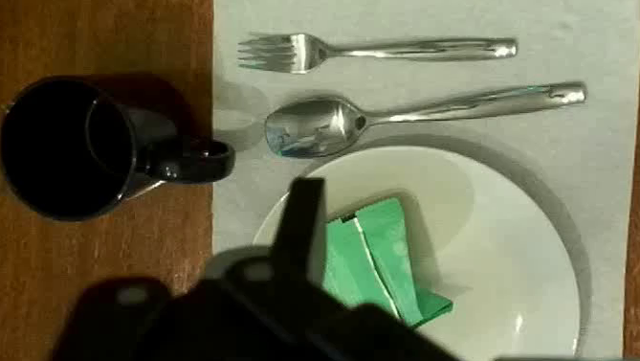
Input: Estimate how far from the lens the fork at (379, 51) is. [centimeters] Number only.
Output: 45.4
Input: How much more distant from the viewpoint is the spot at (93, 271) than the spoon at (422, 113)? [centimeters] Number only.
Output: 6.9
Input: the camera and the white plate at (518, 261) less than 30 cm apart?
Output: nope
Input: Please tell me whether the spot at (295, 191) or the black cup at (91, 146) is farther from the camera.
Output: black cup at (91, 146)
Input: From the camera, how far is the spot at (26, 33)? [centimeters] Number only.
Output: 50.0
